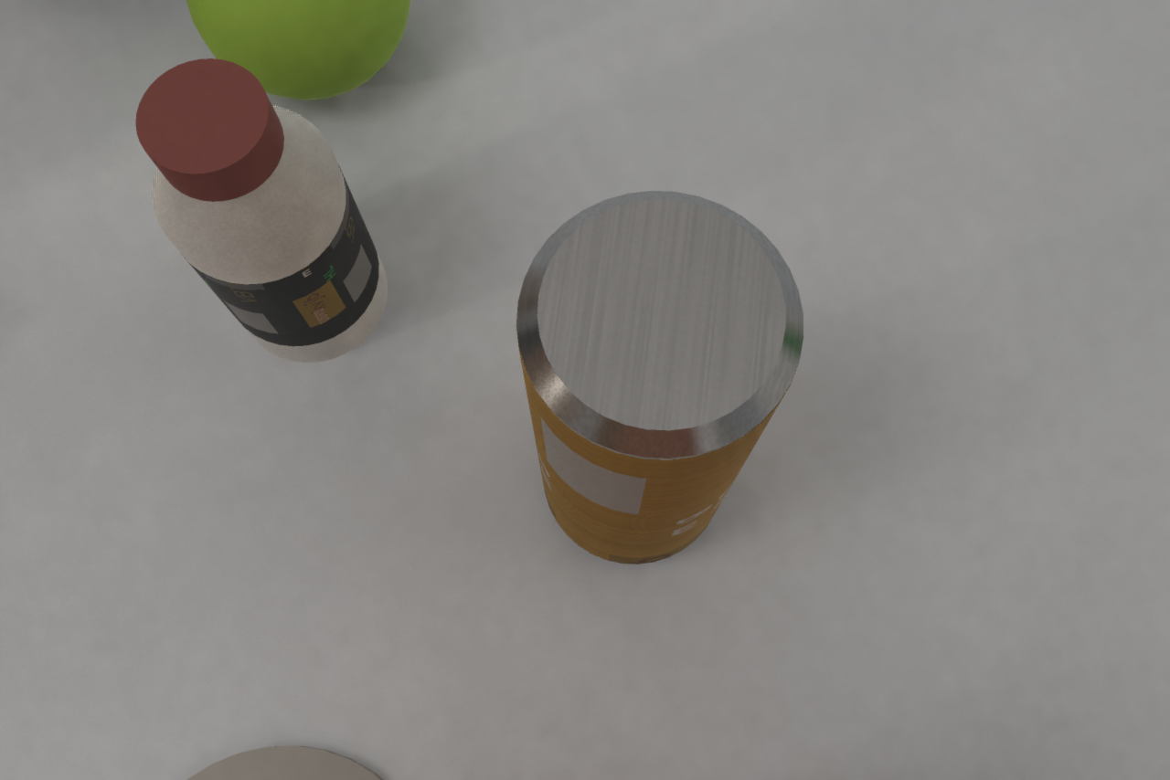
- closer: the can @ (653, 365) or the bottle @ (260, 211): the can
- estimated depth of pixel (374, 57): 33.1 cm
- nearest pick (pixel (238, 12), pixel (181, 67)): pixel (181, 67)
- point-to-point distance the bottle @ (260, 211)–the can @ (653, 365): 11.8 cm
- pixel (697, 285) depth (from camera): 19.3 cm
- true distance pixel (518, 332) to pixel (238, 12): 17.5 cm
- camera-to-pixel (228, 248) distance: 25.9 cm
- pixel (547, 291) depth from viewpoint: 19.3 cm
